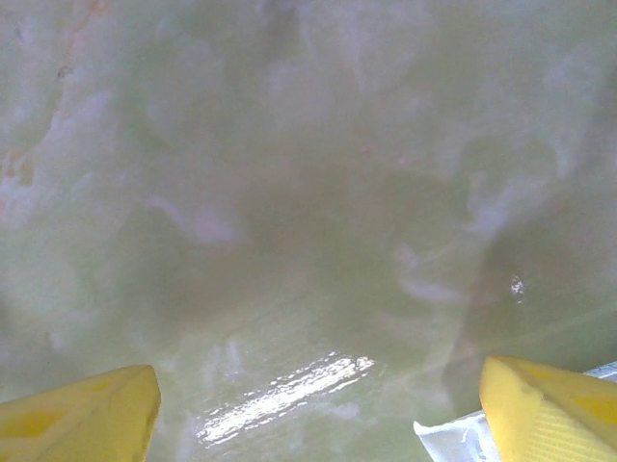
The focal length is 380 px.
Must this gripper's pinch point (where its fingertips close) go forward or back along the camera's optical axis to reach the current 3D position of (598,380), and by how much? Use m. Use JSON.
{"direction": "back", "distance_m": 0.019}

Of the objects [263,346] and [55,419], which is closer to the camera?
[55,419]

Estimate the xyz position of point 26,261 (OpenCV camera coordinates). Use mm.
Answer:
(-86, 9, 112)

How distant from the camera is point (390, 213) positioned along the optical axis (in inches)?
3.92

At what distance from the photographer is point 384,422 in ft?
0.367

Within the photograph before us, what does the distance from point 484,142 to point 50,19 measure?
11.7 centimetres

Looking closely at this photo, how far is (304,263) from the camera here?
0.104 metres

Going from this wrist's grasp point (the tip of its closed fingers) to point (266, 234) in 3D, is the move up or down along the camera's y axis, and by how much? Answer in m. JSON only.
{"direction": "up", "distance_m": 0.036}

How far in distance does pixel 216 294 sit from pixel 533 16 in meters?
0.107

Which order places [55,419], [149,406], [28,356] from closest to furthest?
[55,419]
[149,406]
[28,356]

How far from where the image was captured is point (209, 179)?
102mm

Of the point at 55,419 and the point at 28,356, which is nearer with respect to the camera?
the point at 55,419

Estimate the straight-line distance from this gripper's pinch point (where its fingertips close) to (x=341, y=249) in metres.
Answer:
0.034

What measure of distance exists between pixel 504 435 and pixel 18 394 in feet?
0.475

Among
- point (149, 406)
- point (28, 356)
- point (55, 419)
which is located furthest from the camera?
point (28, 356)

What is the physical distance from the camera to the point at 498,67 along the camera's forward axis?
9.0cm

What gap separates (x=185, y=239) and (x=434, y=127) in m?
0.073

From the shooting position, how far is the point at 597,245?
97mm

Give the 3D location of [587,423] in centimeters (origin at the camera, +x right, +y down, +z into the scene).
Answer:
(4.5, 3.1, 6.1)

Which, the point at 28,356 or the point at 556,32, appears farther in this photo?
the point at 28,356

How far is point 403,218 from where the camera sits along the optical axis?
0.327ft

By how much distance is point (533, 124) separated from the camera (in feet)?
0.302

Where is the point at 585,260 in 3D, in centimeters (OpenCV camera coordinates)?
(7.2, 0.8, 9.7)

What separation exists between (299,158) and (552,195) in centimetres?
6.6

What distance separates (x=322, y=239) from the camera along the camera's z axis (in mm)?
103

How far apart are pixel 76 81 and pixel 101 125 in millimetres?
13

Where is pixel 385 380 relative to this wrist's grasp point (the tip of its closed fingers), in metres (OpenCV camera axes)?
(0.020, 0.007, 0.016)
